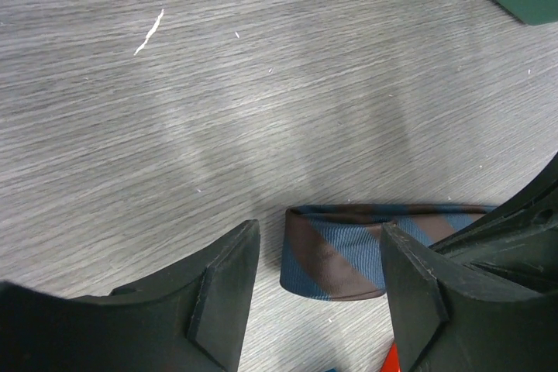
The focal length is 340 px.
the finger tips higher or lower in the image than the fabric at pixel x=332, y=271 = higher
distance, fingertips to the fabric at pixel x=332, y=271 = 0.04 m
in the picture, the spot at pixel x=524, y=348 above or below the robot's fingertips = below
